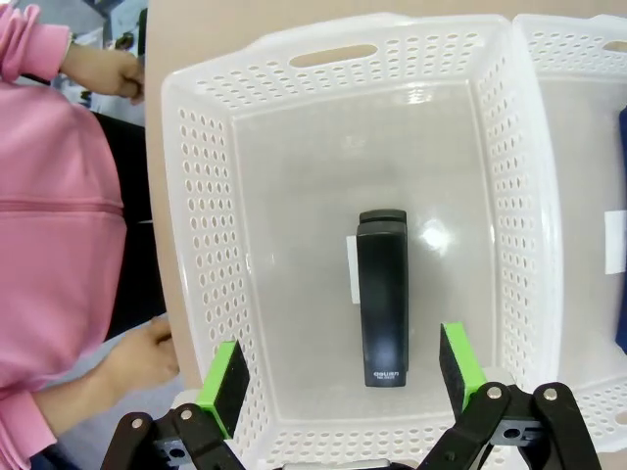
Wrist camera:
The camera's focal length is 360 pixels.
From the image, the width of the stapler near [381, 300] is estimated at 28 mm.
The estimate for the length of the stapler near [381, 300] is 118 mm.
